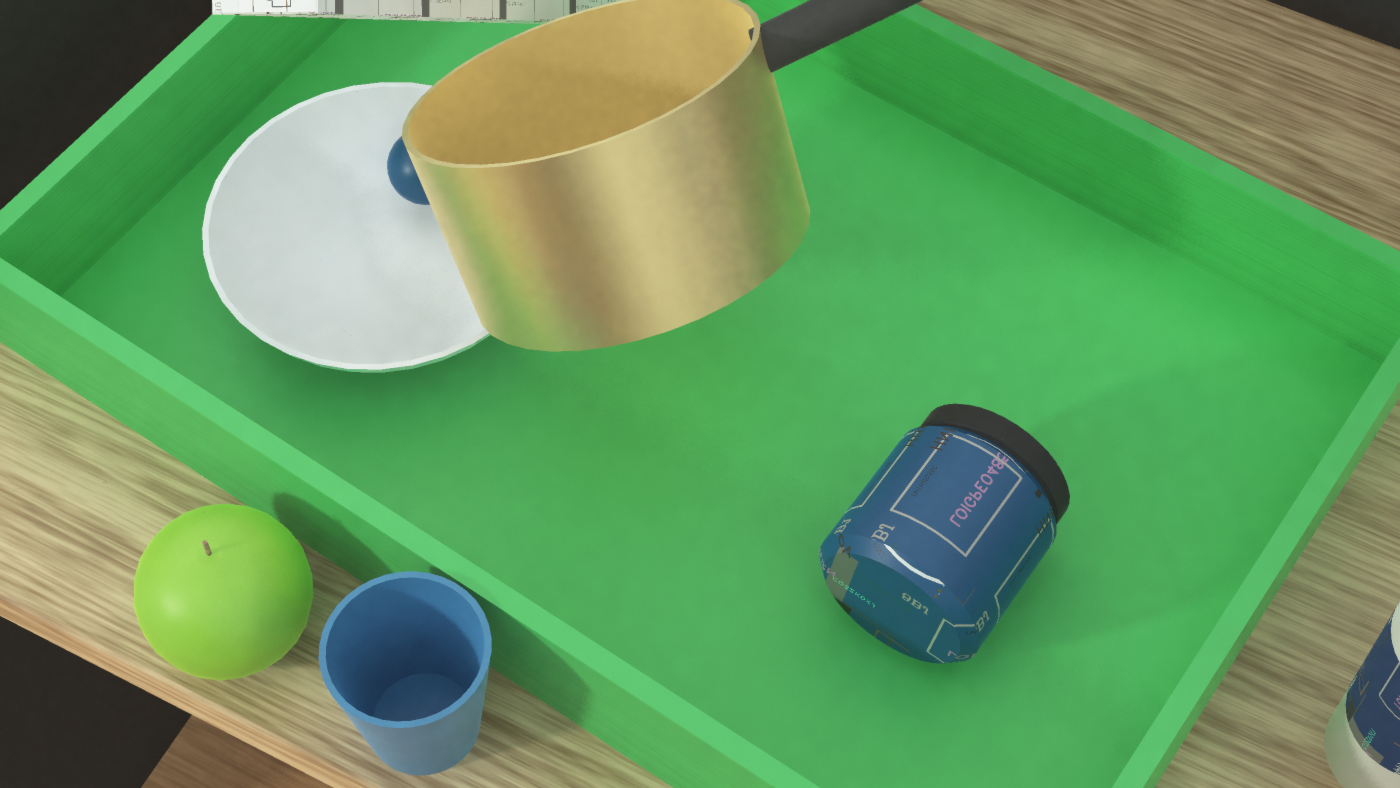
Pick the farther one: the jar at (946,533) or the bowl at (336,240).
the bowl
Is the cup at (409,668) at less than 2 m from the camera? Reply YES or NO.
YES
In this picture, how far from the camera is the pot at (634,193)? (Unit: metres)
0.948 m
